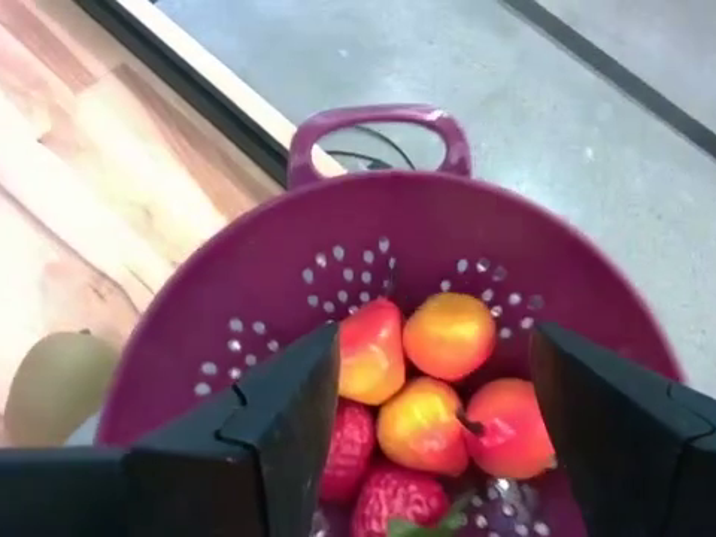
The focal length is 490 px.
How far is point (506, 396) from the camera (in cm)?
15.5
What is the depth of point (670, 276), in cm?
128.1
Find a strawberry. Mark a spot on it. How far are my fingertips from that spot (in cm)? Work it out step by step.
Where the fingertips would meet: pixel (447, 348), depth ≈ 10.9 cm
Strawberry: pixel (354, 434), depth ≈ 15.5 cm
Forward = object depth − fingertip depth = 15.5 − 10.9 = 4.6 cm
Right of the fingertips ≈ -2.5 cm
Down from the fingertips ≈ 3.5 cm
Straight-line distance = √(forward² + right² + down²) = √(4.6² + (-2.5)² + 3.5²) = 6.3 cm
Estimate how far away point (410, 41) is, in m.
1.440
